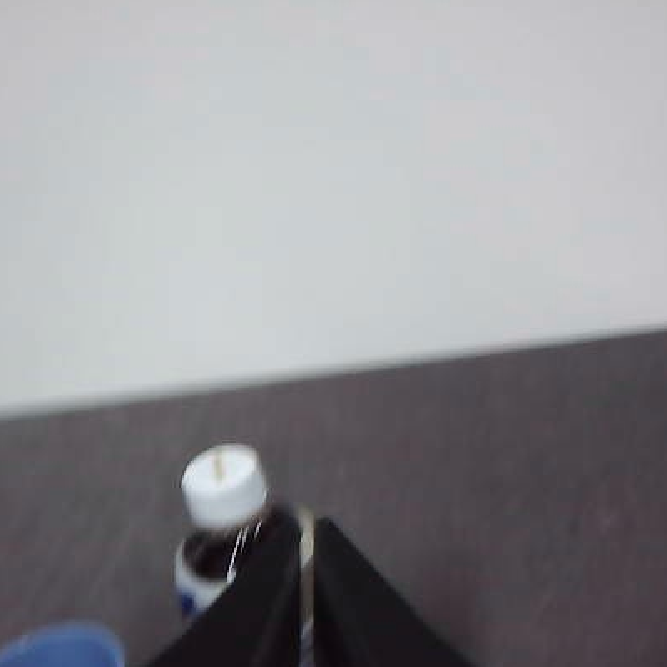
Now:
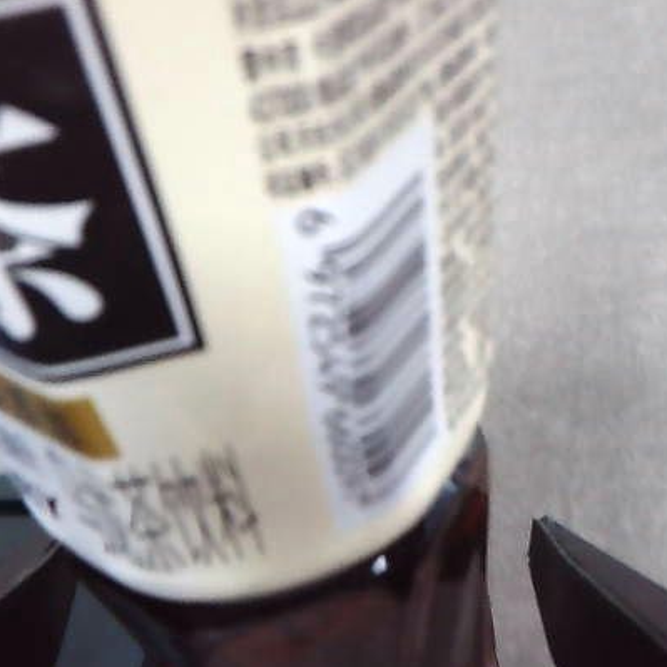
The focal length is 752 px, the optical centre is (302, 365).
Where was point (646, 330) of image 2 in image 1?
[474, 620]
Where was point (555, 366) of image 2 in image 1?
hidden
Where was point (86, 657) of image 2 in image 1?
out of view
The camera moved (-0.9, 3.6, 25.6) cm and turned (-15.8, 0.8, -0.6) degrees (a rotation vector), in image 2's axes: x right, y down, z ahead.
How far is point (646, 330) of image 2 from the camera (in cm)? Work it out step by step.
Match in image 1: (474, 620)
Lens distortion: small
With the camera's turn undone = (474, 620) rotated by (15.8, -0.8, 0.6) degrees = (453, 405)
Parallax in x = 453 - 646 = -193 px
Pixels from centre = 453 - 302 = 151 px
Depth = (focal length × move right - pixels from centre × move ahead) / parallax = (752 × (-0.9) - 151 × 25.6) / (-193) = (-676.8 - 3865.6) / (-193) = -4542.4 / (-193) = 23.5 cm
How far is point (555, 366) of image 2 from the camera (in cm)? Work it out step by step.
Match in image 1: hidden, so can't triangulate
Depth by eye ≈ 23.0 cm
